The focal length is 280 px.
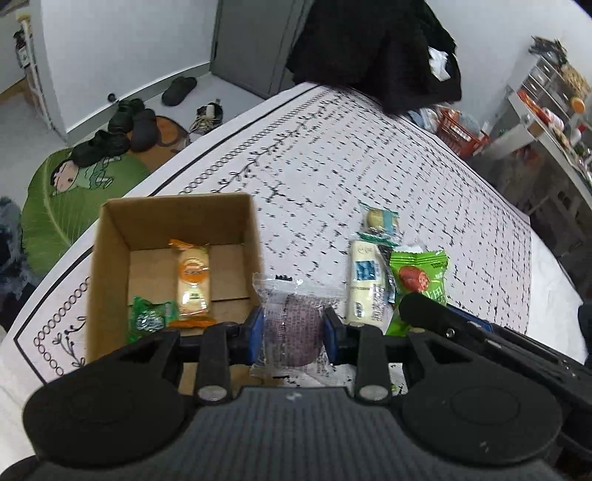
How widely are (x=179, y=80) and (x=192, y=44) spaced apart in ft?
0.772

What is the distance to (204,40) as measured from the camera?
1.174 metres

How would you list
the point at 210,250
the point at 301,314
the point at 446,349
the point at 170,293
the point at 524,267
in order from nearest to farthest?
the point at 446,349 < the point at 301,314 < the point at 170,293 < the point at 210,250 < the point at 524,267

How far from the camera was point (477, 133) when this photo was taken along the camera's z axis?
2.056ft

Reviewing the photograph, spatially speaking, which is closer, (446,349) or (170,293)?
(446,349)

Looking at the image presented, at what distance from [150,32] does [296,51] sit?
76.4cm

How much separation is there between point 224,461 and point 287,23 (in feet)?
4.680

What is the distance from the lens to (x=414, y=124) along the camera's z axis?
0.603 m

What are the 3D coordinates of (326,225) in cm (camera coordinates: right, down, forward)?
(4.8, -2.9, 38.9)

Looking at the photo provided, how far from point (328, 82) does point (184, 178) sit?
438mm

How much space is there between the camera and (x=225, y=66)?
131.7cm

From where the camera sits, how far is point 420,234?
1.382 ft

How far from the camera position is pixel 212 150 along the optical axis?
0.401 metres

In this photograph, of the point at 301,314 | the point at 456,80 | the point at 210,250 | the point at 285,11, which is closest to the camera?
the point at 301,314

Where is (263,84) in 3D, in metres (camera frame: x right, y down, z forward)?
(-0.162, -0.869, 1.294)

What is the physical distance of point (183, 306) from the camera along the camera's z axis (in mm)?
256

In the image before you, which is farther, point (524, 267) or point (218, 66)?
point (218, 66)

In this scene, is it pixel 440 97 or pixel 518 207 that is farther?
pixel 518 207

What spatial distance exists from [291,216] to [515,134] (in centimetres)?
62.7

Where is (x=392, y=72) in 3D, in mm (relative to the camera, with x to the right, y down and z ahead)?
(226, -394, 505)

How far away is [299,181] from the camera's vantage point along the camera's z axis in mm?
418

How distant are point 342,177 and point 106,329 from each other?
39.8 cm

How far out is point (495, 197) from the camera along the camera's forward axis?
54.8 cm
